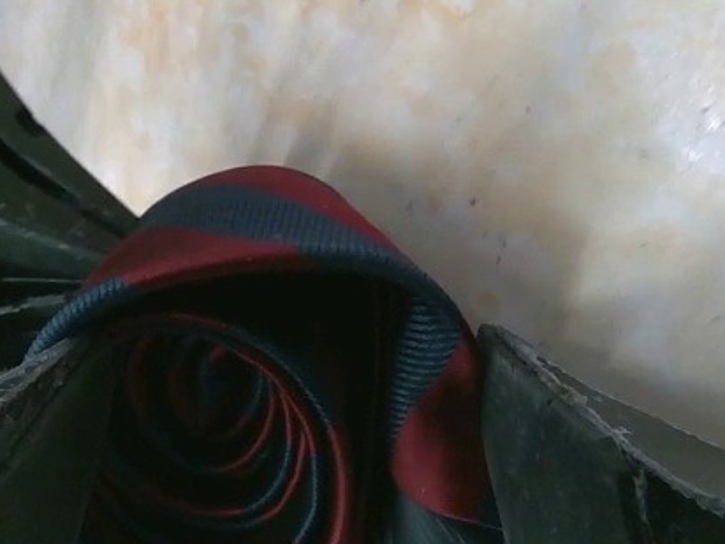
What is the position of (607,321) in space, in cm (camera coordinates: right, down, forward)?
(4.1, 0.8, 13.2)

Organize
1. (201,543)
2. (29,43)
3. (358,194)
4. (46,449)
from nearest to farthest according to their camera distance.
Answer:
(46,449) < (201,543) < (358,194) < (29,43)

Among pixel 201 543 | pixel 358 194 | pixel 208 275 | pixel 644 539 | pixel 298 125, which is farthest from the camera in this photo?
pixel 298 125

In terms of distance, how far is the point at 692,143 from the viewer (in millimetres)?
119

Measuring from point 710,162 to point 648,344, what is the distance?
0.030 metres

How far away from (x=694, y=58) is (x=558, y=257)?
0.041 meters

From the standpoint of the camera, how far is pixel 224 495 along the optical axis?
0.170 metres

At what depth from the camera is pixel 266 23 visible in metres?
0.228

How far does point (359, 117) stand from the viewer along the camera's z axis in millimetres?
189

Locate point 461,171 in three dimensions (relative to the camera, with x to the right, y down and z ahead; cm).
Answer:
(2.0, -2.1, 16.1)

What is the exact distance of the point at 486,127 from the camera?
0.154 metres

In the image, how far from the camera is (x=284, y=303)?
0.506ft

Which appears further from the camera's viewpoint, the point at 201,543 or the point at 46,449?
the point at 201,543

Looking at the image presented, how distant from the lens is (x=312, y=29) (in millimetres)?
207

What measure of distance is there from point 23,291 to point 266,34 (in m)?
0.104

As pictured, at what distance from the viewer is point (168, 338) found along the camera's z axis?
0.159 m

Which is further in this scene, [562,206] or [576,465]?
[562,206]

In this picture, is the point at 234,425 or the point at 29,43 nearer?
the point at 234,425

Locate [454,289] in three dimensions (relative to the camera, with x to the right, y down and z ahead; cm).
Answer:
(1.9, 0.4, 16.3)

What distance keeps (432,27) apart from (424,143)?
26 mm

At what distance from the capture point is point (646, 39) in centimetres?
12.4

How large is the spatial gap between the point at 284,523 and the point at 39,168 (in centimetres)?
11.0

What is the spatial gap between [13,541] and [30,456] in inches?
0.44
